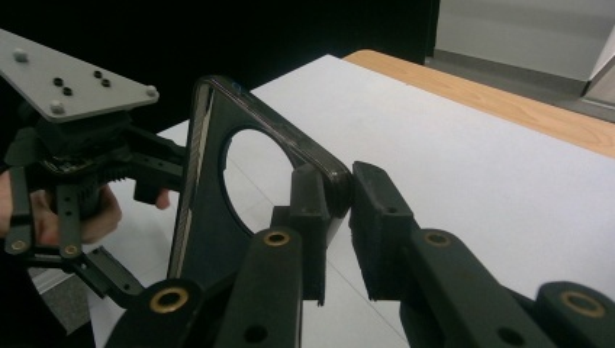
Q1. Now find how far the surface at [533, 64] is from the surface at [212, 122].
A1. About 184.8 cm

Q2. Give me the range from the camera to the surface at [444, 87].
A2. About 52.1 cm

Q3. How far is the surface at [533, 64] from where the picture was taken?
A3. About 151.1 cm

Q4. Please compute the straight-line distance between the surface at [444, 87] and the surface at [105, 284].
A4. About 52.6 cm

